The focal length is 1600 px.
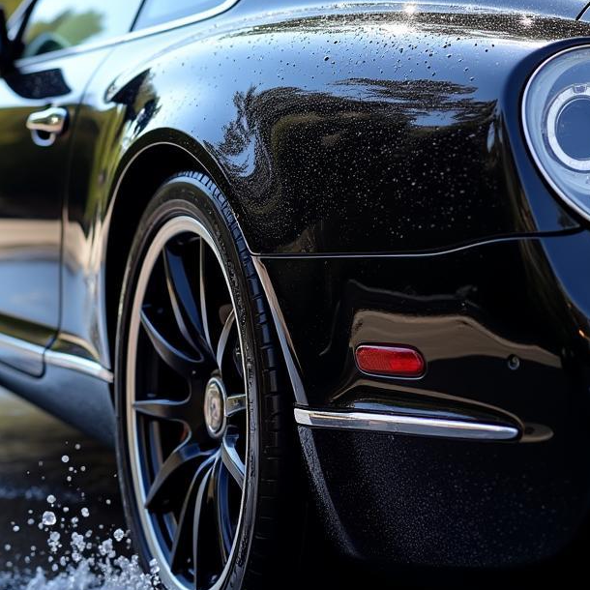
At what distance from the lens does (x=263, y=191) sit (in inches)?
103

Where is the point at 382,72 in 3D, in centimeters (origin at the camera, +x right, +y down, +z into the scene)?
(14, -35, 248)

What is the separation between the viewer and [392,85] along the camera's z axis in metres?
2.44

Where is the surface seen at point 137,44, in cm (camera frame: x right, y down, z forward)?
(-35, -56, 358)

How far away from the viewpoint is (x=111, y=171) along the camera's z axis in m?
3.23

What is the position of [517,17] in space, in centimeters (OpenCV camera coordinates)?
(35, -43, 248)

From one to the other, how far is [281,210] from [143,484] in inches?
32.4

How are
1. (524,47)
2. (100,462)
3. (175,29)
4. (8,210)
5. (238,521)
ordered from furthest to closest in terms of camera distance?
(100,462) > (8,210) > (175,29) > (238,521) > (524,47)

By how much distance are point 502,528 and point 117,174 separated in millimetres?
1262

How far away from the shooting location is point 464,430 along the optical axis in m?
2.27

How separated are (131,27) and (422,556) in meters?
1.84

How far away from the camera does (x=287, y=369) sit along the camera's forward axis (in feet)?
8.44

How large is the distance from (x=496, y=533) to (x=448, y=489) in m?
0.10

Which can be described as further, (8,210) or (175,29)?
(8,210)

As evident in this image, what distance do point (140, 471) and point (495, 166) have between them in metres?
1.21

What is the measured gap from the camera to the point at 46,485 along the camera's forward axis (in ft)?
15.1

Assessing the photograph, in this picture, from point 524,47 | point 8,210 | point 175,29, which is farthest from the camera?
point 8,210

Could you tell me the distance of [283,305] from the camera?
8.38ft

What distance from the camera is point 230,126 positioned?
2.74 m

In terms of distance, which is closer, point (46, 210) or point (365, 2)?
point (365, 2)

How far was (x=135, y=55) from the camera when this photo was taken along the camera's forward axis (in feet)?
11.5

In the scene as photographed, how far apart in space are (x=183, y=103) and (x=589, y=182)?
0.97 meters
